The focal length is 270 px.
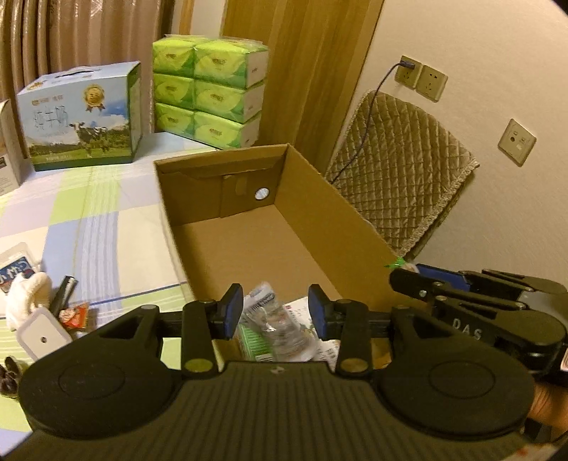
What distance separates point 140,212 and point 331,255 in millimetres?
328

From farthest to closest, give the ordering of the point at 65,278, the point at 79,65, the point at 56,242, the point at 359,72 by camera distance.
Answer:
1. the point at 79,65
2. the point at 359,72
3. the point at 56,242
4. the point at 65,278

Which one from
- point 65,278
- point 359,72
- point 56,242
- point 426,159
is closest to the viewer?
point 65,278

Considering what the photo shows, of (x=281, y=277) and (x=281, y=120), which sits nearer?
(x=281, y=277)

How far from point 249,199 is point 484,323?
0.40m

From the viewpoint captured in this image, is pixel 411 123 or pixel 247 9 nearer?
pixel 247 9

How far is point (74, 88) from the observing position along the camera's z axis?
346 millimetres

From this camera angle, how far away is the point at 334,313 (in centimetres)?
10.4

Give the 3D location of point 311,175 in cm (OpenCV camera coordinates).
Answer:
(5.0, -7.4, 38.3)

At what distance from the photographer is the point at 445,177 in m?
0.57

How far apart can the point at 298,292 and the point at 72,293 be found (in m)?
0.34

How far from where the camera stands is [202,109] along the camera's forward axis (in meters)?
0.55

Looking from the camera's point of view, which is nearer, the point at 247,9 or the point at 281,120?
the point at 247,9

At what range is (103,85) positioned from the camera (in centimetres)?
36.9

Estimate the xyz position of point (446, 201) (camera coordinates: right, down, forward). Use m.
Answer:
(0.431, -0.062, 0.579)

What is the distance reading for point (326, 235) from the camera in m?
0.39

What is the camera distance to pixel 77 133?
41.3cm

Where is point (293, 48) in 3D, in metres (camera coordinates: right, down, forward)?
(0.045, -0.493, 0.618)

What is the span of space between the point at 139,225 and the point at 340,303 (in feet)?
1.29

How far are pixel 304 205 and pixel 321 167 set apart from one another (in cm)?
66.3

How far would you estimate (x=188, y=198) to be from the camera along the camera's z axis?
387mm

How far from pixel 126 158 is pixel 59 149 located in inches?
6.78

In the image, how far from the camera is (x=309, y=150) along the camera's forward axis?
3.109 feet
